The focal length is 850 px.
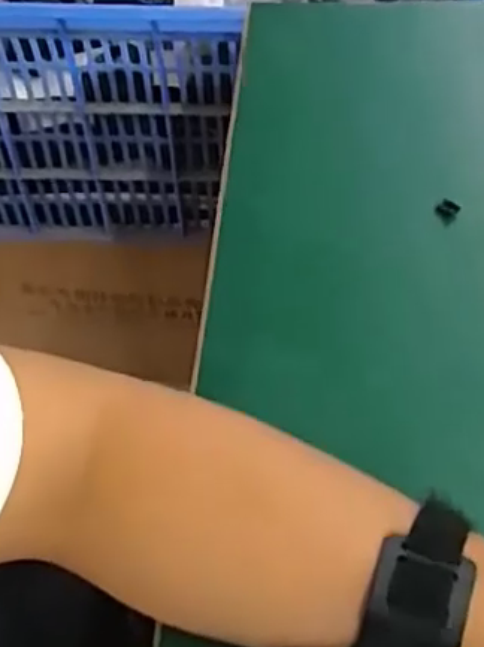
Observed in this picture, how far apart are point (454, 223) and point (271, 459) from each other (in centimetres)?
22.1

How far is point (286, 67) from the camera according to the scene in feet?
1.90

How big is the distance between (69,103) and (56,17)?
0.356ft

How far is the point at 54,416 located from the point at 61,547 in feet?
0.18

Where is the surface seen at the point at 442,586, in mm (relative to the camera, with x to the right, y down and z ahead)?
(73, 94, 320)

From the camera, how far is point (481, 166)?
0.52 metres

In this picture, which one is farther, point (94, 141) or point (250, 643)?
point (94, 141)

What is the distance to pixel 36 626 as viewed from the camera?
0.48 meters

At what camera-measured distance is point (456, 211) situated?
501mm

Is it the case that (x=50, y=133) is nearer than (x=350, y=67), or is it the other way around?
(x=350, y=67)

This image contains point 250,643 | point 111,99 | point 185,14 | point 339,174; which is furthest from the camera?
point 111,99

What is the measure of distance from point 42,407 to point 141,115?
1.618 ft

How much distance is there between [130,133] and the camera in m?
0.80

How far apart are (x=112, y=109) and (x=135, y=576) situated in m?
0.52

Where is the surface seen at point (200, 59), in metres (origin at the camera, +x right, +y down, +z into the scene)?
(-0.037, -0.236, 0.735)

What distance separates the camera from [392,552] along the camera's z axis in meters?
0.33

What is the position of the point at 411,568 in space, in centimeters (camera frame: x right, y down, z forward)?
(6.2, 8.9, 32.6)

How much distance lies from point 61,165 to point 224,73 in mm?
201

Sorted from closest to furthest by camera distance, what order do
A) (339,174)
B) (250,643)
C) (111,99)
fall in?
(250,643) < (339,174) < (111,99)

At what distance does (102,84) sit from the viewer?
0.76 meters

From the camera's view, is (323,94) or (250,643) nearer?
(250,643)

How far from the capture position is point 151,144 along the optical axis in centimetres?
81.1

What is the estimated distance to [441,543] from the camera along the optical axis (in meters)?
0.34
